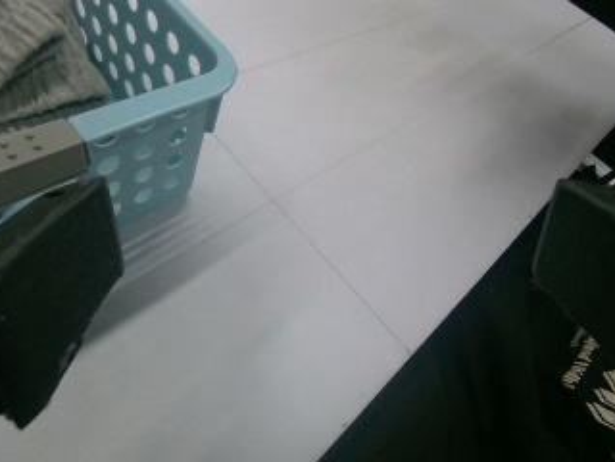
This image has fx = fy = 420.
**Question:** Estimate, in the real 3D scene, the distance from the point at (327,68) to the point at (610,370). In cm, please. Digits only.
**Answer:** 26.7

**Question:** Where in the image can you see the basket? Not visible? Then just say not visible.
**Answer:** (173,106)

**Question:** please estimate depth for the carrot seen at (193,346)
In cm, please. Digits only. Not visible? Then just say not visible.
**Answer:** not visible

